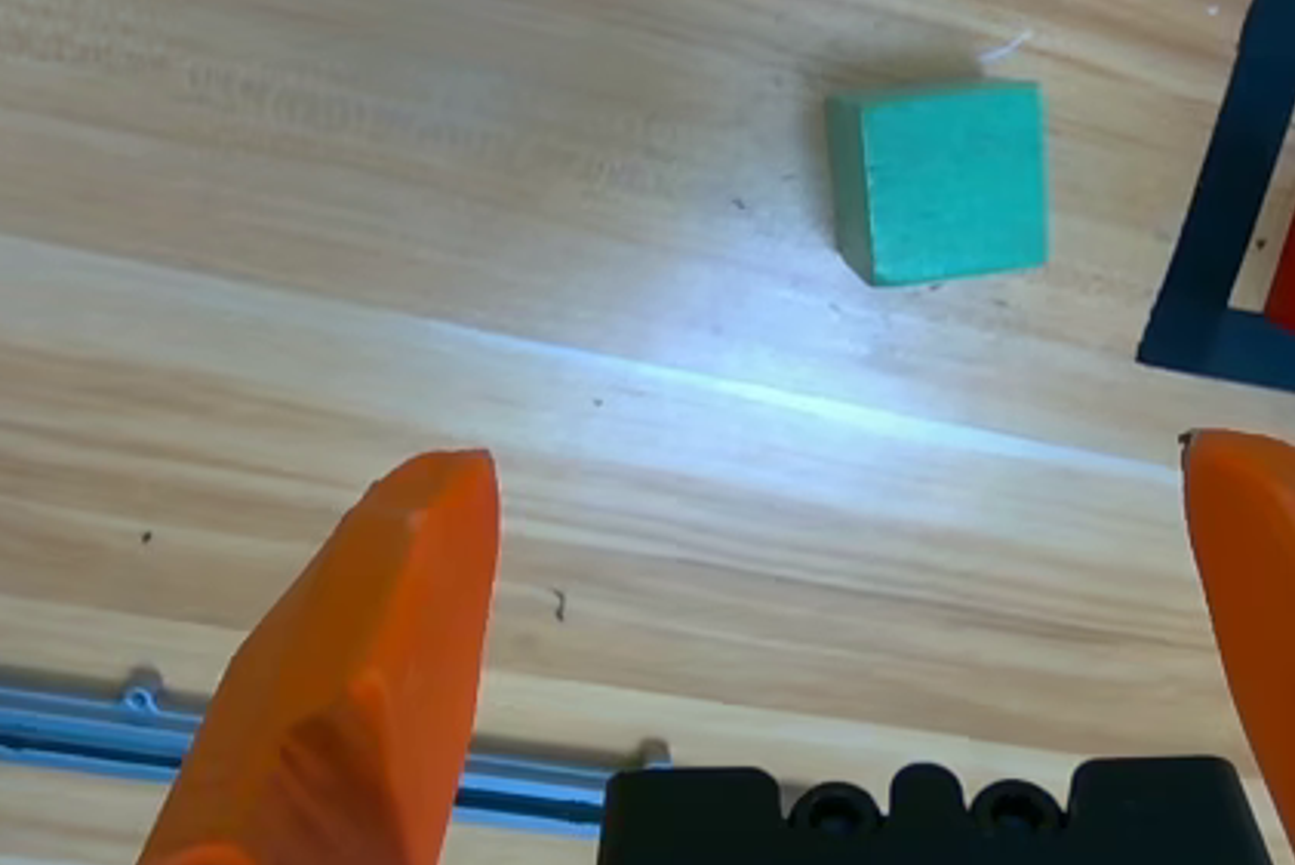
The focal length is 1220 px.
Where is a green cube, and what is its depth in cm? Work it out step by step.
Pixel: (939, 164)
Edge pixels: (836, 192), (1044, 172)
Size in the image = √((1044 - 836)² + (192 - 172)²) = 209 px
Physical size ≈ 4.7 cm
Distance = focal length × physical size / size in the image = 1220 × 4.7 / 209 = 27.4 cm
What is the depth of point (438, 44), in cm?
27.7
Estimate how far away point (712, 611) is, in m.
0.330
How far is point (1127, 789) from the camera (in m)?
0.079
